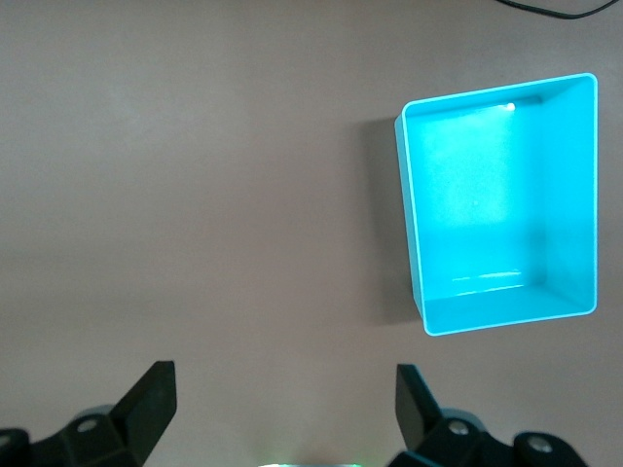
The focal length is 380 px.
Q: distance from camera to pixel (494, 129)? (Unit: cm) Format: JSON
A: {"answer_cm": 56.3}
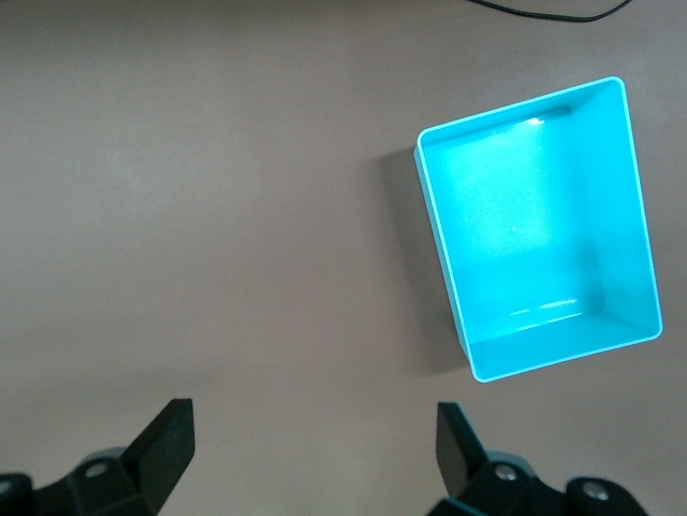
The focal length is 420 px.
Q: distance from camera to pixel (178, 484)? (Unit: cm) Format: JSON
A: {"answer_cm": 65.9}
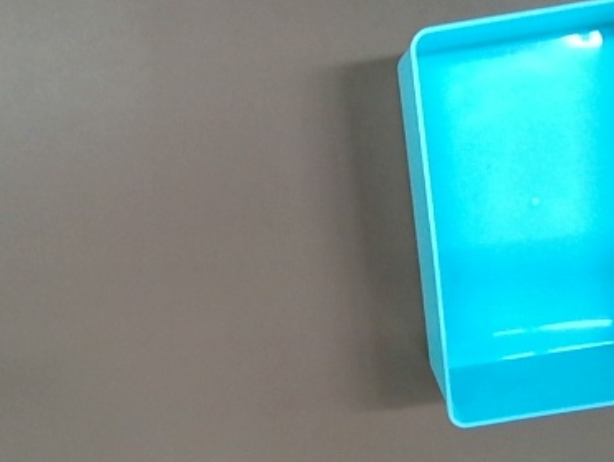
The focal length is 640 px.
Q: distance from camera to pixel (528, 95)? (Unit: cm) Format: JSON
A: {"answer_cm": 59.0}
